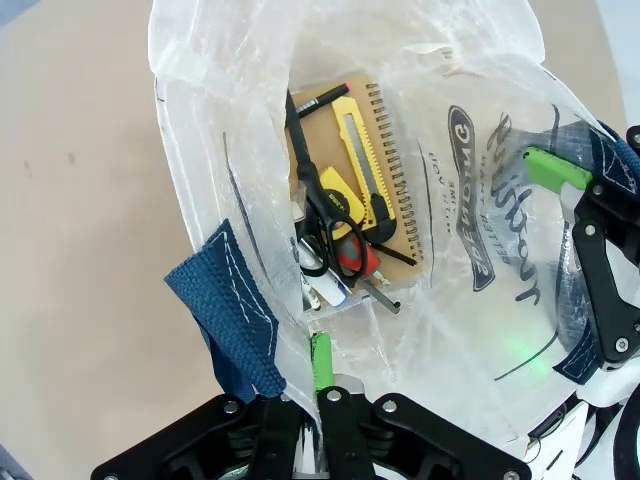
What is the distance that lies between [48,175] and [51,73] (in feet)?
0.35

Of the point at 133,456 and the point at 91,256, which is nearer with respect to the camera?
the point at 133,456

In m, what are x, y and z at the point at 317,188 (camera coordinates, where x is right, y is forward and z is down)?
(-0.002, 0.316, -0.050)

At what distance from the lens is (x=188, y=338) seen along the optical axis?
36.7 cm

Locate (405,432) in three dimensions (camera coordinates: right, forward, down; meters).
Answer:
(0.024, 0.091, 0.053)

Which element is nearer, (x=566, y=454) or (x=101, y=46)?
(x=101, y=46)

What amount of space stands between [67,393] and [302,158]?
0.40m

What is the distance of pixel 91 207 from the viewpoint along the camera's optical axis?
0.31 m

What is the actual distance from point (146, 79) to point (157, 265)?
18.5cm

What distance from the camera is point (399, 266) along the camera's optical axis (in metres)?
0.37

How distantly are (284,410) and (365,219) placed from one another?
0.859ft

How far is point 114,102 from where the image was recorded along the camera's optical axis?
293mm

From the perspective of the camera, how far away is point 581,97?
0.41 m

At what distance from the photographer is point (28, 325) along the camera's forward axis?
0.32 m

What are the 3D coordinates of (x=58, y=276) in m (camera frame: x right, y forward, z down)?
(-0.279, 0.316, 0.033)

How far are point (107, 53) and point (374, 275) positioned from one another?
357 millimetres

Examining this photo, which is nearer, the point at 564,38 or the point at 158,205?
the point at 158,205

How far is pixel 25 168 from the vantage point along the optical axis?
0.924 feet

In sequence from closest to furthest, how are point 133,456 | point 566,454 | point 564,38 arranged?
point 133,456, point 564,38, point 566,454

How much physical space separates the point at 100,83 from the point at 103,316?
0.793 ft

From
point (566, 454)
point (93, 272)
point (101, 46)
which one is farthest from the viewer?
point (566, 454)

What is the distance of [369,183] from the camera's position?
1.083 ft

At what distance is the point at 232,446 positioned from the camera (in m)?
0.09
